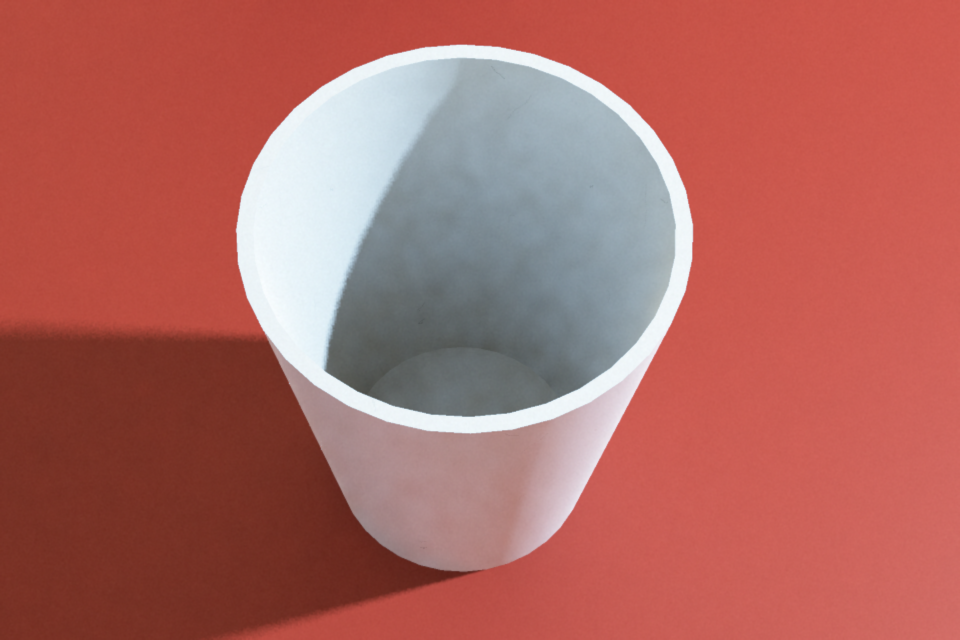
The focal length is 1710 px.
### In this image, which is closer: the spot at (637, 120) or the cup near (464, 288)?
spot at (637, 120)

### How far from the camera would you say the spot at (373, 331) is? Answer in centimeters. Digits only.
38.4

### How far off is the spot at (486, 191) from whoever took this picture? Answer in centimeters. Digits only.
35.8

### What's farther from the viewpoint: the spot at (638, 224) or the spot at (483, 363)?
spot at (483, 363)

